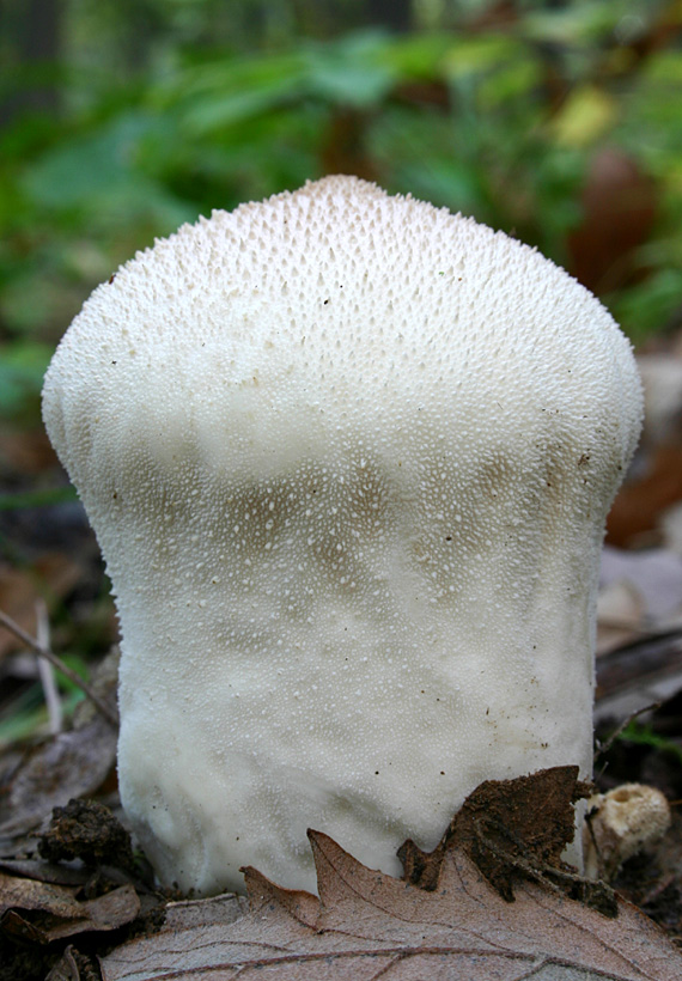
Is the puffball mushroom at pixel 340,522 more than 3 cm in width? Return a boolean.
true
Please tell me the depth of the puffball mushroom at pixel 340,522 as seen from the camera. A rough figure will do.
13 cm
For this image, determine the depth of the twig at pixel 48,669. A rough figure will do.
18 cm
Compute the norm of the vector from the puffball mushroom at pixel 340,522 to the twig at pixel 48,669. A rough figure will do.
7 cm
